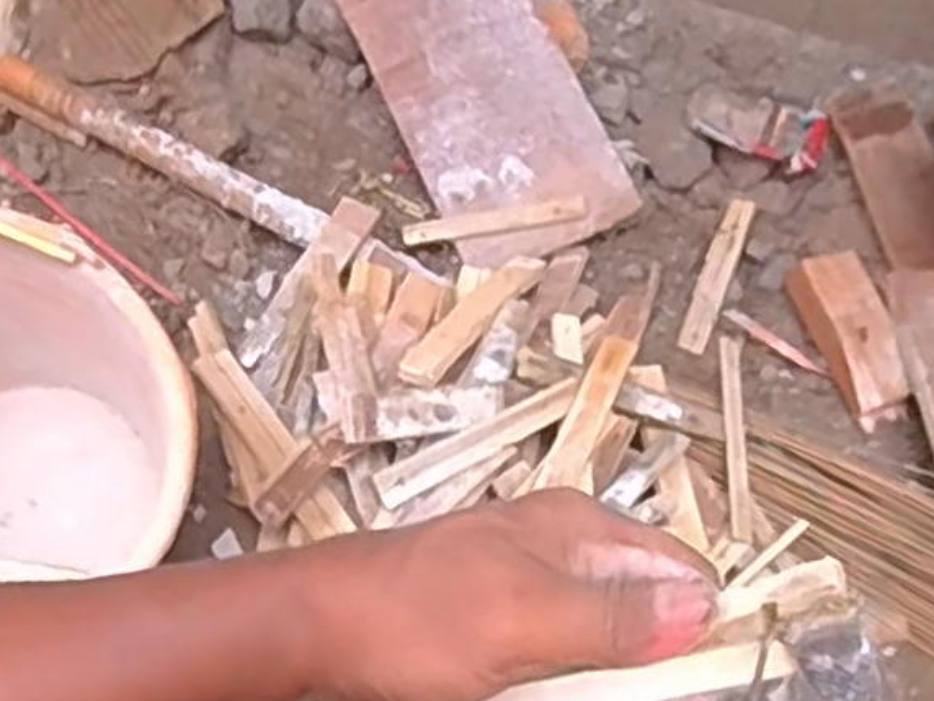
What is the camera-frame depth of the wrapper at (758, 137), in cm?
99.3
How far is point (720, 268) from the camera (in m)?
0.94
